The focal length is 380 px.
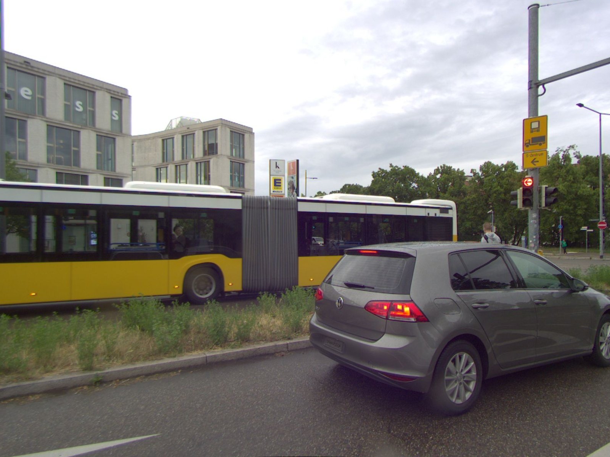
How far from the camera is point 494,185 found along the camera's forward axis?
54538 mm

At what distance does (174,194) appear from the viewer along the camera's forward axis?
31.1ft

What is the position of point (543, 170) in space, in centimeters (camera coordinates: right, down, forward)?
(3195, -751, 5026)

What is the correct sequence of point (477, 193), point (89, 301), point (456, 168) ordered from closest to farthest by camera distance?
point (89, 301), point (477, 193), point (456, 168)

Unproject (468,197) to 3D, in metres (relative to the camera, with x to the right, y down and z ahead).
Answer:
(25.02, -4.57, 57.36)

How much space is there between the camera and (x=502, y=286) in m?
3.76

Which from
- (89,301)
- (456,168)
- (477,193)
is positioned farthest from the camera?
(456,168)

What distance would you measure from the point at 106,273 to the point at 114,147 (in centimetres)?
3401

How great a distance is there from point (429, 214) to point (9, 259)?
1222 centimetres

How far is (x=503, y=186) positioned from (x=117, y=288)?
57.3 meters

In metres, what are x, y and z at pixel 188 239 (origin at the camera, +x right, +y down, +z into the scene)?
(-3.45, 0.33, 11.16)

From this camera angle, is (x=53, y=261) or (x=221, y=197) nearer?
(x=53, y=261)

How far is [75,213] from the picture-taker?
34.9 ft

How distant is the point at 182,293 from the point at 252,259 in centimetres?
271

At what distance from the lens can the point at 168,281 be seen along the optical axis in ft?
30.7

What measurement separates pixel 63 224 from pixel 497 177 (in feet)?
192

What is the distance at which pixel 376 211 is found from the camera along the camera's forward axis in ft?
40.6

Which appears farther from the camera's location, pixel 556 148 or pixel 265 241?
pixel 556 148

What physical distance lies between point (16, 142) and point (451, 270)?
3910 cm

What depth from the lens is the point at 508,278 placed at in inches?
150

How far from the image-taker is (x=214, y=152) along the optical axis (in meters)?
49.5

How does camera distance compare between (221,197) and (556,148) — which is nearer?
(221,197)

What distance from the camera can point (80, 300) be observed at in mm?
9936
